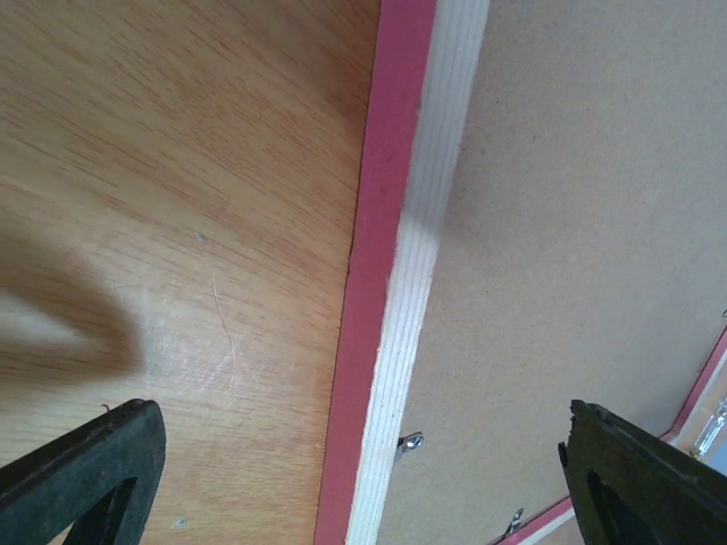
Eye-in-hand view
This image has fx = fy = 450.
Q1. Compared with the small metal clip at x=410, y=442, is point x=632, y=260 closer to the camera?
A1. no

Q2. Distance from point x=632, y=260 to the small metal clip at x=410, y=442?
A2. 0.133 meters

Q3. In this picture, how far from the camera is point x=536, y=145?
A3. 0.136 meters

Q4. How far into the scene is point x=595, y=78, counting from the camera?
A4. 0.138 meters

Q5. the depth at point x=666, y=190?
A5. 0.195 meters

